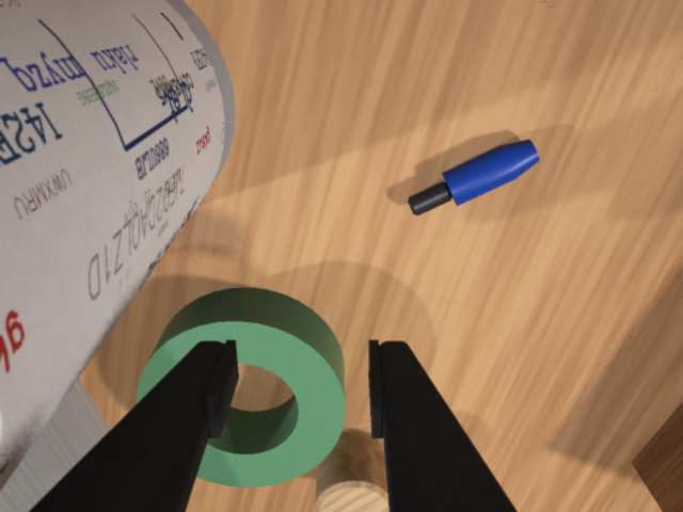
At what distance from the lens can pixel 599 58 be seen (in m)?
0.14

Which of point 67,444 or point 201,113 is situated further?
point 67,444

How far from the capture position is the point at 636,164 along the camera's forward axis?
14.7cm

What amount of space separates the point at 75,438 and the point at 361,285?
0.10 m

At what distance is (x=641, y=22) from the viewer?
13.3cm

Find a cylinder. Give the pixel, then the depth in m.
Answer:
(352, 476), 0.165 m

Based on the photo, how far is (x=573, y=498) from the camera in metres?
0.20

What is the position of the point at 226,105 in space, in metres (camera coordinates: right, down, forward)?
(-0.027, -0.035, 0.130)

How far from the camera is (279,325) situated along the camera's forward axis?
147 mm

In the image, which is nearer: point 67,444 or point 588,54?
point 588,54

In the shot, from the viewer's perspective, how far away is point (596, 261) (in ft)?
0.52

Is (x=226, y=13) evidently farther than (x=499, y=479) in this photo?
No

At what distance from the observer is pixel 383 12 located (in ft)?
0.43

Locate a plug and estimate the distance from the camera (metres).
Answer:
(477,176), 0.139 metres

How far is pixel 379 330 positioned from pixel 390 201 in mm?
41

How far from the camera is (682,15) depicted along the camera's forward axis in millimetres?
133

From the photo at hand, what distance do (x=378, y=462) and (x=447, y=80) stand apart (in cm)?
11.4

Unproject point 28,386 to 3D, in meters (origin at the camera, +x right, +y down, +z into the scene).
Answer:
(-0.027, 0.011, 0.048)

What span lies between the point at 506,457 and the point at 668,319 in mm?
68
